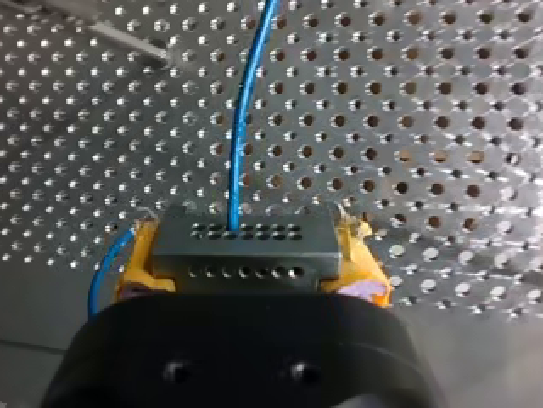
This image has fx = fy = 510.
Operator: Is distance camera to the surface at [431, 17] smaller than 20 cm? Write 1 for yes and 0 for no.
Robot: 0
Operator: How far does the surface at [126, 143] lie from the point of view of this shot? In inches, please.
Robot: The depth is 14.0 in.
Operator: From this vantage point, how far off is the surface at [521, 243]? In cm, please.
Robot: It's roughly 30.9 cm from the lens.
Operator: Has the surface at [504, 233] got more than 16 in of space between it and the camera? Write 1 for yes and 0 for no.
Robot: 0
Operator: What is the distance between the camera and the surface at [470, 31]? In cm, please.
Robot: Depth: 30.3 cm.
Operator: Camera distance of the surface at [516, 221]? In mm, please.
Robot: About 308 mm.
